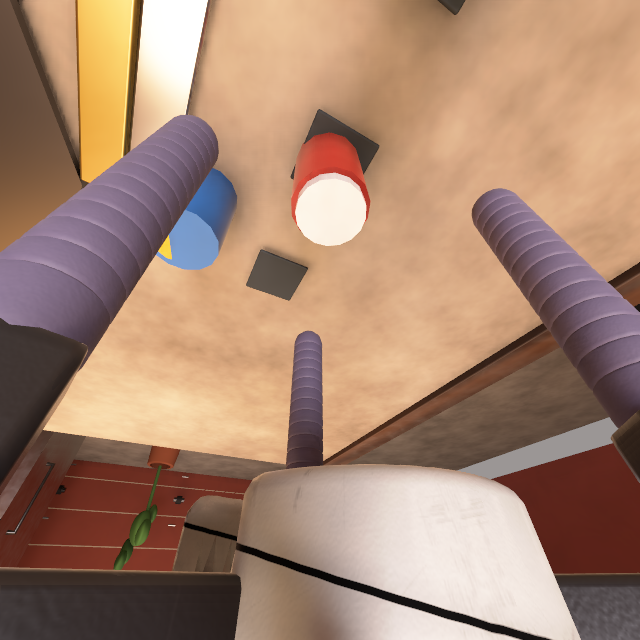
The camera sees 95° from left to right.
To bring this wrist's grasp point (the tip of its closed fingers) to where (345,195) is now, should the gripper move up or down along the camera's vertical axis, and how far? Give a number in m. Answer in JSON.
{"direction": "up", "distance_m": 0.028}

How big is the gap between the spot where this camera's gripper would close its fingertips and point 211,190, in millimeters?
100

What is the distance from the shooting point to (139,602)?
28mm

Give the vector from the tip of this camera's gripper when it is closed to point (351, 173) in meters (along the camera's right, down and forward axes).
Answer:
(0.009, -0.039, 0.010)

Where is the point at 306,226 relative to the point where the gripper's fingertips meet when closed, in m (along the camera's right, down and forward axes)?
(-0.014, -0.016, 0.023)

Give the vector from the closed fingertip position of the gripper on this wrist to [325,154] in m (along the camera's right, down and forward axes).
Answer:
(-0.004, -0.054, 0.020)

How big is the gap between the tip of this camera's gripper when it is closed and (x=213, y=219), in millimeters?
83

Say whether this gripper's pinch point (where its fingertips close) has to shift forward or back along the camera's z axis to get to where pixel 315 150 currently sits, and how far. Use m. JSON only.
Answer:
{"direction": "forward", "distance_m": 0.028}

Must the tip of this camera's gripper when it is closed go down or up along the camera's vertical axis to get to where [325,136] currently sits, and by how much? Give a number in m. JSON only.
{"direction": "up", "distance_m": 0.077}

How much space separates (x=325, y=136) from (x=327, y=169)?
0.05 metres

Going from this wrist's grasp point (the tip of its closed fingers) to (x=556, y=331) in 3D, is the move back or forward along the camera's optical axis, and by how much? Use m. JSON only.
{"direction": "back", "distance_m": 0.061}

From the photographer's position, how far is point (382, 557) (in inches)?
1.29

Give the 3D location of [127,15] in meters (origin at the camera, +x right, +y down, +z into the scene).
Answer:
(-0.094, -0.149, 0.142)

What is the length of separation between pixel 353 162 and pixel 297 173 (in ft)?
0.10

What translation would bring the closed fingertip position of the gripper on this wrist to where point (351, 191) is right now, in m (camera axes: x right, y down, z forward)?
(0.009, -0.029, 0.009)

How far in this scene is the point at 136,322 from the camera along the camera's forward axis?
31.8 centimetres

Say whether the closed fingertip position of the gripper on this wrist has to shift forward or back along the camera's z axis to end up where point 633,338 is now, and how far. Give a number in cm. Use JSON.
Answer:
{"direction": "back", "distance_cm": 7.5}

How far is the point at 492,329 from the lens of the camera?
331 mm

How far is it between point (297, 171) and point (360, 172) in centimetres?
3.7

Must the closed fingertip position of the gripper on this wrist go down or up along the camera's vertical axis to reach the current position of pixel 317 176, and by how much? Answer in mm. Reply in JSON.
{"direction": "up", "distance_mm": 37}
